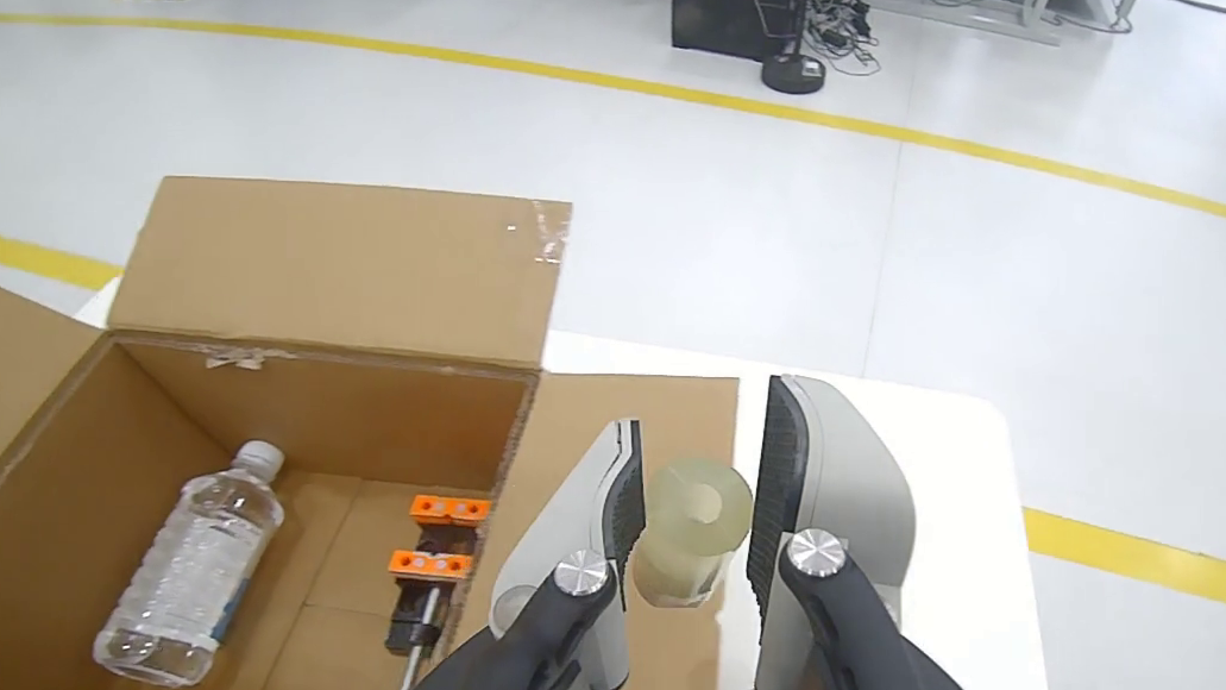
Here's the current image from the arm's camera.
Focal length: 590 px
**Question:** Can you estimate how wide the bottle at pixel [163, 633] actually is? Report lengths in cm. A rough figure will do.
**Answer:** 7 centimetres.

